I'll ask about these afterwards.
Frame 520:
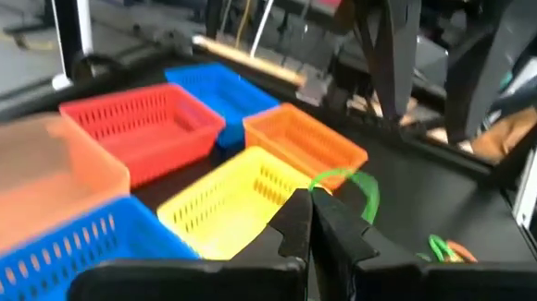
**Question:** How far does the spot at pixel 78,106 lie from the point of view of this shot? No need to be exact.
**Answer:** about 34 cm

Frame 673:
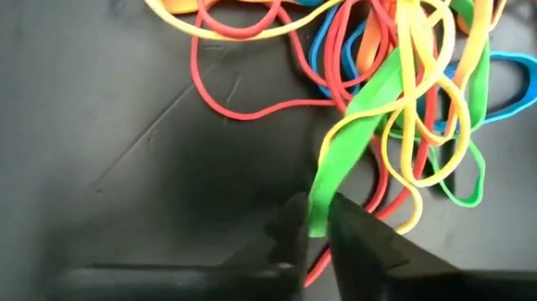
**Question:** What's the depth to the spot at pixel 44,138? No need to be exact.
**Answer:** about 9 cm

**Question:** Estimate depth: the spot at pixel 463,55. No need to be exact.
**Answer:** about 12 cm

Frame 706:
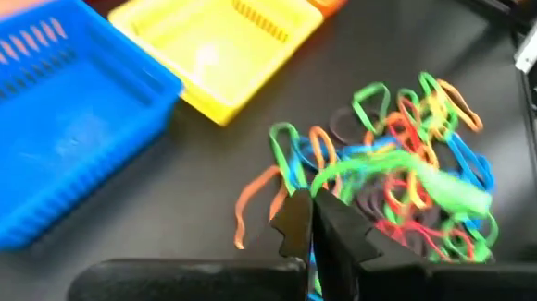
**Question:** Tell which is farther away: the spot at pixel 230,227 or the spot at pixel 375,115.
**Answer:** the spot at pixel 375,115

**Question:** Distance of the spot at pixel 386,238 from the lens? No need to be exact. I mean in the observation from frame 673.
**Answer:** about 7 cm

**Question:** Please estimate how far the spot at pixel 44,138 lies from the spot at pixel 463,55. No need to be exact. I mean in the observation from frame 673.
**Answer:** about 15 cm

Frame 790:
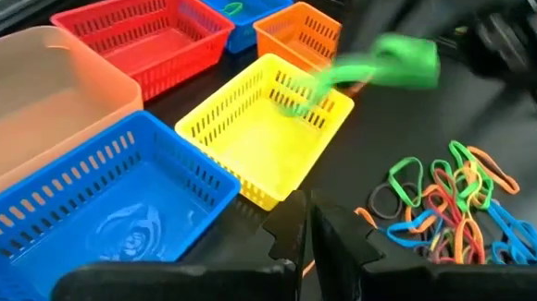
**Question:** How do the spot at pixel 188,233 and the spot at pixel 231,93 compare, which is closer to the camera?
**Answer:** the spot at pixel 188,233

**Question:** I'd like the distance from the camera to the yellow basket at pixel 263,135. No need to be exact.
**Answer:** about 34 cm

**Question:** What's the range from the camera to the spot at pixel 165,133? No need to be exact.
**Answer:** about 25 cm

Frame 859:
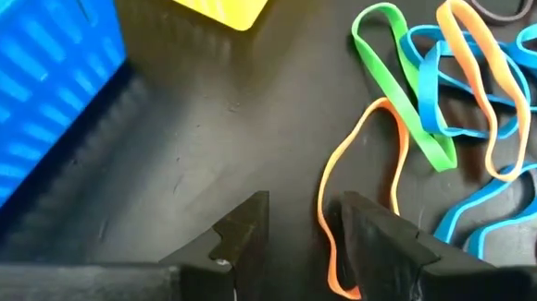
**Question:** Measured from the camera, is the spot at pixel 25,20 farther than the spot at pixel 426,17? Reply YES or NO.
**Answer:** NO

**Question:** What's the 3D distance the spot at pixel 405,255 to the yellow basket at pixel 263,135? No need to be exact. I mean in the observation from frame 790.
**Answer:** about 28 cm

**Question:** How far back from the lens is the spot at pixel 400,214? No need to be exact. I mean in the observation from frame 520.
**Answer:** about 43 cm

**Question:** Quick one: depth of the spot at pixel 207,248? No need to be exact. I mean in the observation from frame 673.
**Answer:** about 11 cm

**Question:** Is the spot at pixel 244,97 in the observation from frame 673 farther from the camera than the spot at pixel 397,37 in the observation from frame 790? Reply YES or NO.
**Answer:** NO

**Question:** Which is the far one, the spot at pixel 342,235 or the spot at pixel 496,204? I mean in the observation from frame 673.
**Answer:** the spot at pixel 496,204

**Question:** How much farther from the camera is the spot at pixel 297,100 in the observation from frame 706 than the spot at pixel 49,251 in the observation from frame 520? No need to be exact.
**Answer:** 8 cm

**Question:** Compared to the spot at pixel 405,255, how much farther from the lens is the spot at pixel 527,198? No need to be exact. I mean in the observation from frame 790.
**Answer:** about 30 cm

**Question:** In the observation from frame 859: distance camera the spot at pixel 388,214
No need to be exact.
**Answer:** about 8 cm

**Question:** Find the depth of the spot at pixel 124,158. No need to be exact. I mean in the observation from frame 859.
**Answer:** about 11 cm

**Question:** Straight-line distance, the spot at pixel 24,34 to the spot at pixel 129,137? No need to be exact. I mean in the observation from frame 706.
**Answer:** about 11 cm

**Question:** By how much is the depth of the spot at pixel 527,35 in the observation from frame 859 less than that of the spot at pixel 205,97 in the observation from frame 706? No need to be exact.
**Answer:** 10 cm

